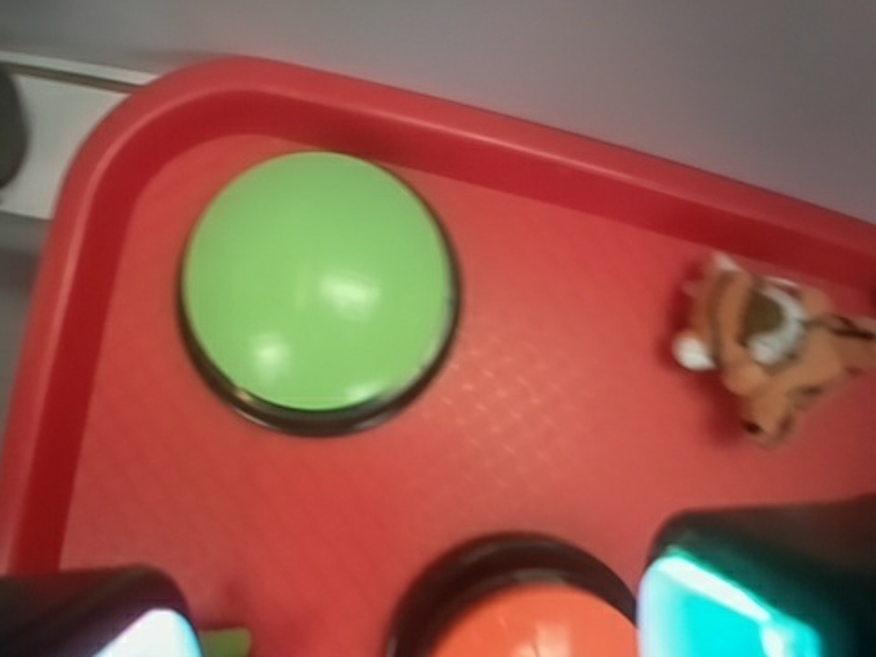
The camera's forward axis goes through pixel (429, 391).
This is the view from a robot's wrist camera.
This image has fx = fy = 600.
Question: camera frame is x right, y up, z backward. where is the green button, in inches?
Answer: (-1.1, 1.0, -6.1)

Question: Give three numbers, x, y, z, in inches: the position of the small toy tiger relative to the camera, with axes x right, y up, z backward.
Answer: (4.2, 0.5, -7.0)

